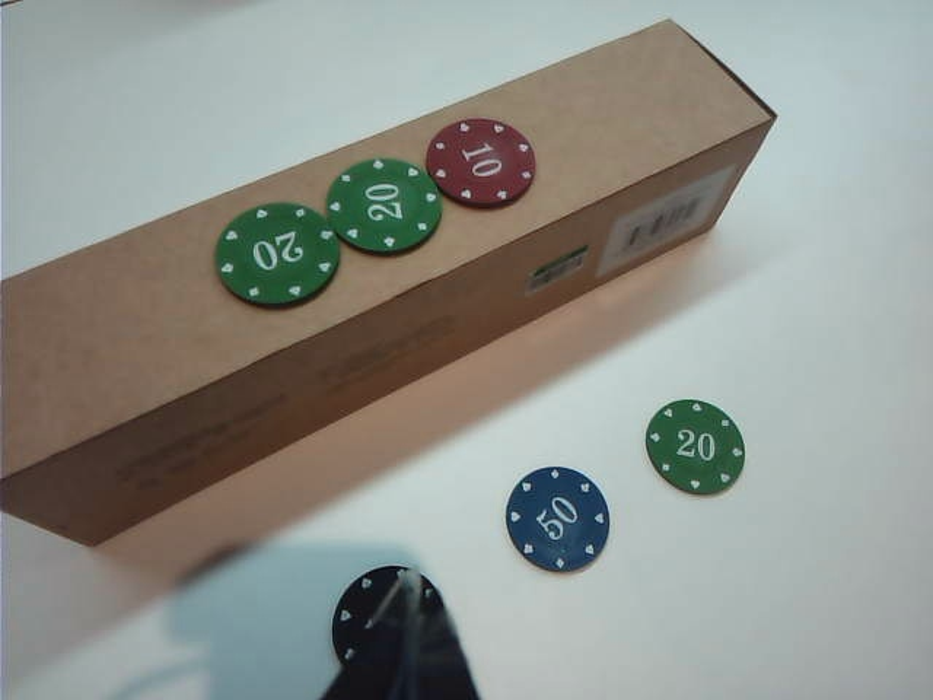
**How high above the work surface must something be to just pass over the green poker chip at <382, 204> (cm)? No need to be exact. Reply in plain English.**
It reaches 7 centimetres.

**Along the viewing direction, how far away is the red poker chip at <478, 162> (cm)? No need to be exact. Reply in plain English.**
Roughly 23 centimetres.

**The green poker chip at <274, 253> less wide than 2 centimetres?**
no

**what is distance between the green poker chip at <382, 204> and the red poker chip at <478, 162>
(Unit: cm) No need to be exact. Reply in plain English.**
Somewhere around 4 centimetres.

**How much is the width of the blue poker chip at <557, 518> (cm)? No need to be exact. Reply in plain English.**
Just about 4 centimetres.

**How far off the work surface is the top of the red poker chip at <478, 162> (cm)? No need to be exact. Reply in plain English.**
It reaches 7 centimetres.

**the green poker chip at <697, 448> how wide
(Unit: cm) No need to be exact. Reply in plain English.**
I'd say 4 centimetres.

